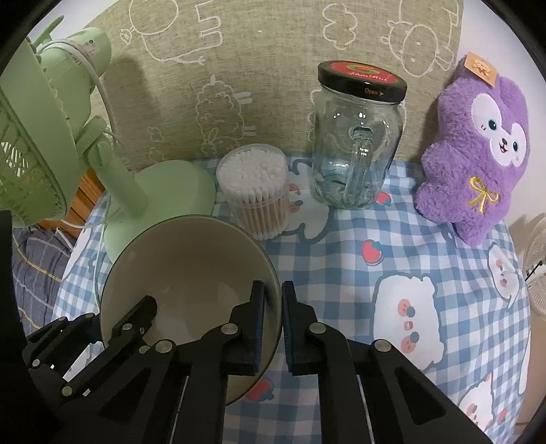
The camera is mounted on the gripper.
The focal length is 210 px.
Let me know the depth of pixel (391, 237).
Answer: It's roughly 19.3 cm from the lens.
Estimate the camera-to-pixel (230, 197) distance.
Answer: 15.9 cm from the camera.
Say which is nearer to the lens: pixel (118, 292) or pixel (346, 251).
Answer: It's pixel (118, 292).
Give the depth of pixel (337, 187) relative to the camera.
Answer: Somewhere near 18.7 cm.
